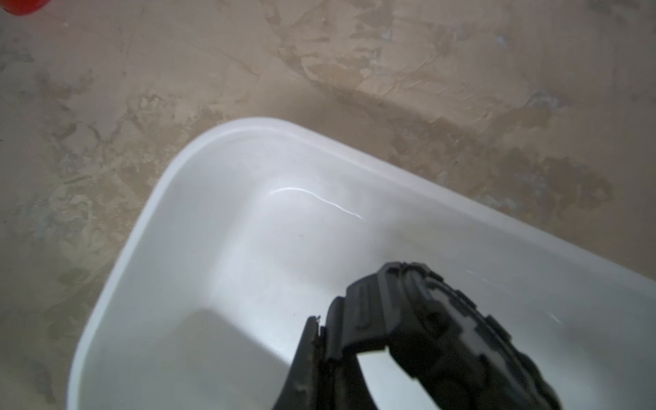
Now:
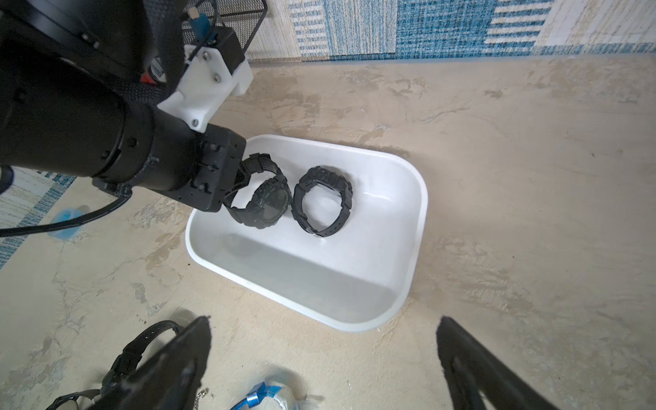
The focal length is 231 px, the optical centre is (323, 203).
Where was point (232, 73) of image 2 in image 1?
moved
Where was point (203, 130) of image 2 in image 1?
moved
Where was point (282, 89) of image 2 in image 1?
out of view
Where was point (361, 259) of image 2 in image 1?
out of view
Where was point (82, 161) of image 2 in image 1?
moved
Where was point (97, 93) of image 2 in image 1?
moved
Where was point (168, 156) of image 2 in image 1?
moved
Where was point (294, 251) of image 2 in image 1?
hidden
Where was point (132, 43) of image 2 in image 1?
moved
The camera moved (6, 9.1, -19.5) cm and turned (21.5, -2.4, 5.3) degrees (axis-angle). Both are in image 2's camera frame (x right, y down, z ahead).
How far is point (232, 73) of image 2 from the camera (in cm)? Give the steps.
In image 1: it moved, so can't triangulate
Depth by eye ≈ 19.9 cm
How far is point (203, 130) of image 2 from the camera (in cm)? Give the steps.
In image 1: it moved, so can't triangulate
Depth by eye ≈ 19.0 cm
